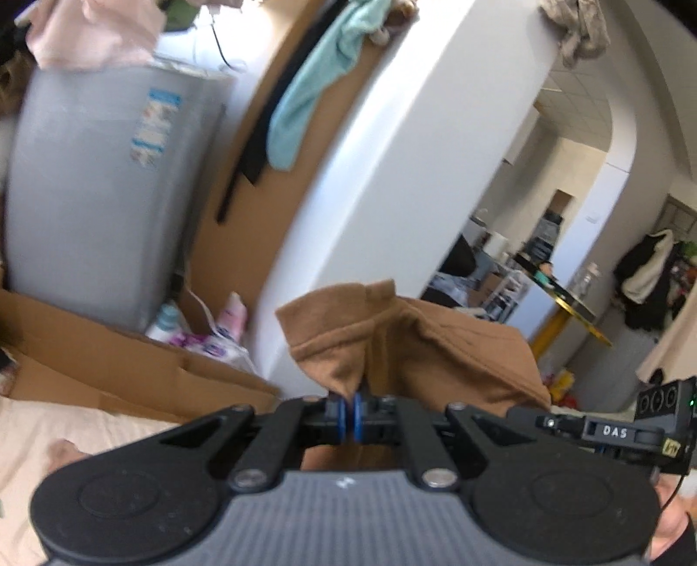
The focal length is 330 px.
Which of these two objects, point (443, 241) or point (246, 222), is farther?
point (246, 222)

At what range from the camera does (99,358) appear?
602 mm

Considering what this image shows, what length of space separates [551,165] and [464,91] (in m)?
3.372

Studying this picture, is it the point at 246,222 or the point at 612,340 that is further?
the point at 612,340

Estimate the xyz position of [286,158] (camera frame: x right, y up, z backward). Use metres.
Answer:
(-0.145, 0.365, -0.718)

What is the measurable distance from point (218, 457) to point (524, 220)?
373.3 cm

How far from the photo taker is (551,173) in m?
2.806

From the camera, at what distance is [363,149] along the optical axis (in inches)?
22.07

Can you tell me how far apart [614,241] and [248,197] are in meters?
2.462

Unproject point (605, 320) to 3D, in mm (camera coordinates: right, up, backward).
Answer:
(2318, -115, -2179)

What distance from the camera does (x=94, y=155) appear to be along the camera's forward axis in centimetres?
42.2

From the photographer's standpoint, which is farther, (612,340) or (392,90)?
(612,340)

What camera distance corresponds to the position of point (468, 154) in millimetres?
524

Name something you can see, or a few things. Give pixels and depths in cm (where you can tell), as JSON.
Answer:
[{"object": "teal cloth", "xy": [314, 96], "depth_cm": 64.1}, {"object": "broad white curved wall", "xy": [392, 173], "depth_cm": 52.1}, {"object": "grey appliance", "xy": [100, 196], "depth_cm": 47.1}, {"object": "pale bed sheet", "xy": [57, 430]}, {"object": "brown cardboard panel", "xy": [244, 209], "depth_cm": 79.2}]

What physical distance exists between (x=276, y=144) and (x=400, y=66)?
0.342 metres

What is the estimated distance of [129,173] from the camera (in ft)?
1.542

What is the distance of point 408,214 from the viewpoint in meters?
0.574

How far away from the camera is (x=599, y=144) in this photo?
85.78 inches
